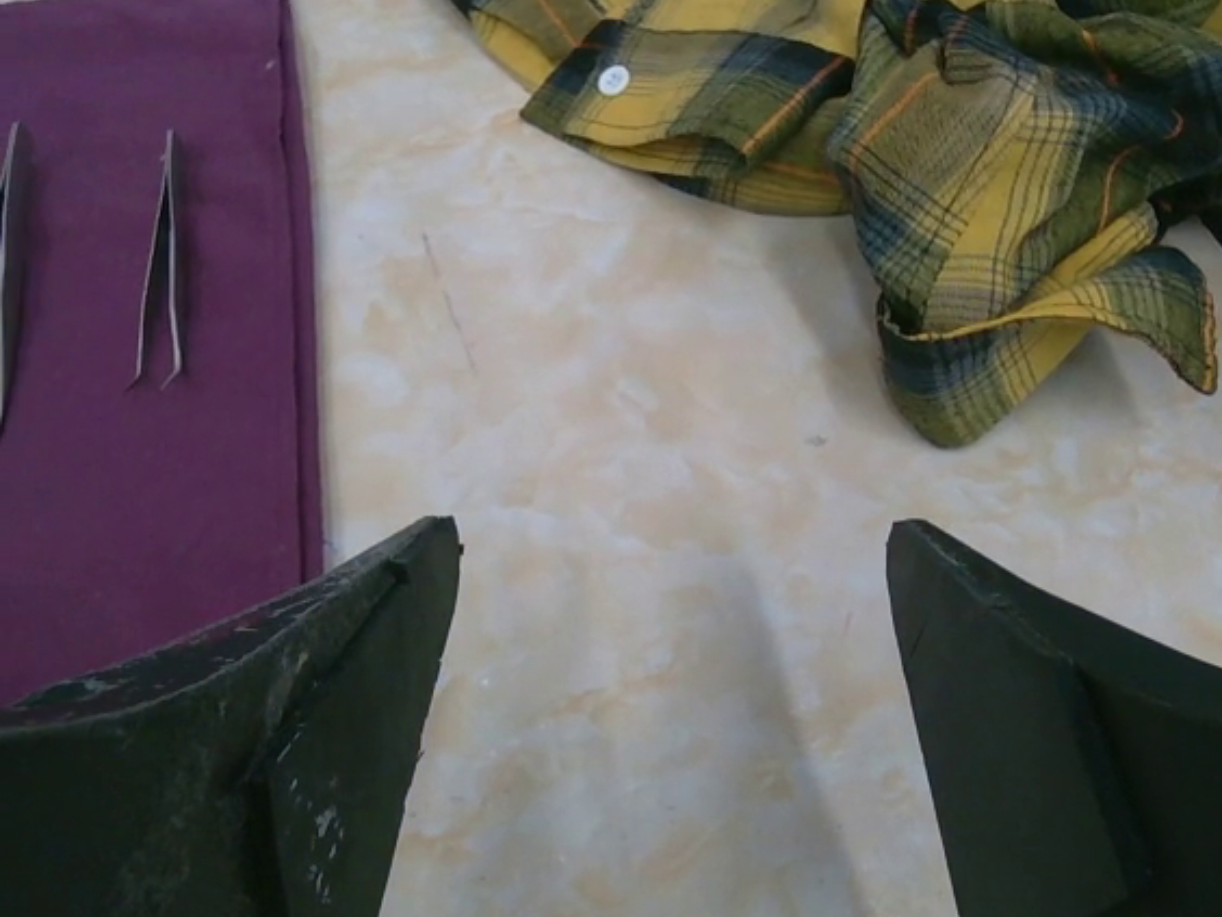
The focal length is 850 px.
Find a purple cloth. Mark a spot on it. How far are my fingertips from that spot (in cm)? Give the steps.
Where the fingertips would meet: pixel (671, 552), depth: about 14.9 cm
Purple cloth: pixel (157, 510), depth: about 22.9 cm
Forward = object depth - fingertip depth = 22.9 - 14.9 = 8.0 cm
Right of the fingertips: about -14.2 cm
Down from the fingertips: about 0.0 cm
Total distance = sqrt(forward^2 + right^2 + down^2) = sqrt(8.0^2 + (-14.2)^2 + 0.0^2) = 16.3 cm
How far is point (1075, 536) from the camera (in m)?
0.239
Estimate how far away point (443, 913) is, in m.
0.181
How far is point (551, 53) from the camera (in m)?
0.341
